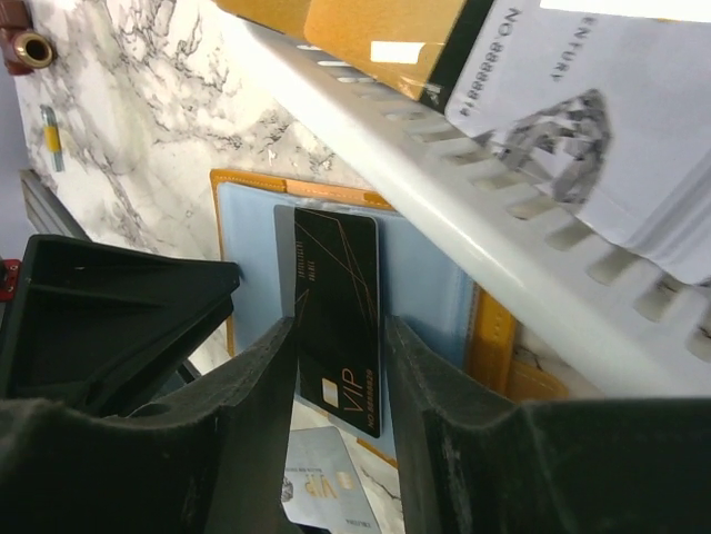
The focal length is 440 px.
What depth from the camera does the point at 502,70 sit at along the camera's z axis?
97mm

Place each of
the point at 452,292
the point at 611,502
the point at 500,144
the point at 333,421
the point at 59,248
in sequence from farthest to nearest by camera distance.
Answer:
the point at 333,421 > the point at 59,248 > the point at 452,292 > the point at 500,144 > the point at 611,502

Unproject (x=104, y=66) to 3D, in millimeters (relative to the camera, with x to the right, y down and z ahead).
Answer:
(-172, -138, 293)

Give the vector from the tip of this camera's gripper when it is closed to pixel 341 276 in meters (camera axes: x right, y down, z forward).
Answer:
(0.000, -0.017, 0.007)

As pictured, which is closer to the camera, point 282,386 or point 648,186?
point 648,186

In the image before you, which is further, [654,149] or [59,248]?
[59,248]

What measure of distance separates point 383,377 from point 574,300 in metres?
0.098

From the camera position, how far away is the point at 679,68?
0.246ft

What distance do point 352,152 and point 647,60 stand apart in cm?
5.7

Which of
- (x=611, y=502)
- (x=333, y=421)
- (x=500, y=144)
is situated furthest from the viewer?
(x=333, y=421)

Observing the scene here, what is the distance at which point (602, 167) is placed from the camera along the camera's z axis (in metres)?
0.087

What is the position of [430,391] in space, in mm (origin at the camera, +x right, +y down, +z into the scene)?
(14, 23, 83)

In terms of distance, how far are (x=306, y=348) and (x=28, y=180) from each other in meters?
0.597

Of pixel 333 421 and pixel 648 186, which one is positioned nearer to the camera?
pixel 648 186

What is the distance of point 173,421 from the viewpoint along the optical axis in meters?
0.066

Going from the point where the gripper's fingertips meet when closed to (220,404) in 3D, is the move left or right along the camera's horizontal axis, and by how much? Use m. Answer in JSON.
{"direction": "left", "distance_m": 0.018}

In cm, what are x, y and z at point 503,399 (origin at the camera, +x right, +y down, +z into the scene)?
(2.5, 2.3, 7.5)

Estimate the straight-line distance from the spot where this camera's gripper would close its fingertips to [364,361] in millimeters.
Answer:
19

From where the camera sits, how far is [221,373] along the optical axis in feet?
0.309

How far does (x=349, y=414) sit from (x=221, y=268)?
8.7 cm

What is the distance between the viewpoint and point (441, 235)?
0.085 m

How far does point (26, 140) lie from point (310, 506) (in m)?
0.547

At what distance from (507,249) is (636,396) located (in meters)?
0.030

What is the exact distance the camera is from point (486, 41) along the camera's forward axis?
9.8 centimetres

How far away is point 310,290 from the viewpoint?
17.1cm

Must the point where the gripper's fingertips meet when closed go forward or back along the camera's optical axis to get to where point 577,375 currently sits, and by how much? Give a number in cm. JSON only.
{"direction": "back", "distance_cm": 3.4}

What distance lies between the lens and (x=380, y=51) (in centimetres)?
11.1
